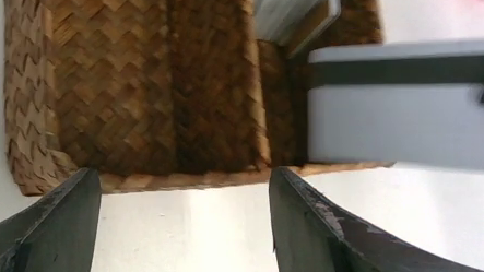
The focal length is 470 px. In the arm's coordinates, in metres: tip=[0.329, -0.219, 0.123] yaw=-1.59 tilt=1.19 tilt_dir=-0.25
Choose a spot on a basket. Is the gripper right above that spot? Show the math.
Basket: pixel (28, 19)
Going straight down, the gripper lands at: (129, 190)
Offset right in the picture ≈ -0.042 m
Offset up in the picture ≈ 0.067 m
Picture right, in the arm's axes = (cos(yaw), sin(yaw)) = (cos(-1.59), sin(-1.59)) = (-0.019, -1.000)
Picture up, in the arm's axes = (-sin(yaw), cos(yaw)) = (1.000, -0.019)
Move = offset right * picture right + offset up * picture up = -0.042 * (-0.019, -1.000) + 0.067 * (1.000, -0.019) = (0.068, 0.041) m
New position = tip + move = (0.329, -0.219) + (0.068, 0.041) = (0.397, -0.178) m
Distance to move = sqrt(0.068^2 + 0.041^2) = 0.079 m
Lined up (within 0.02 m)? 0.079 >= 0.02, so no
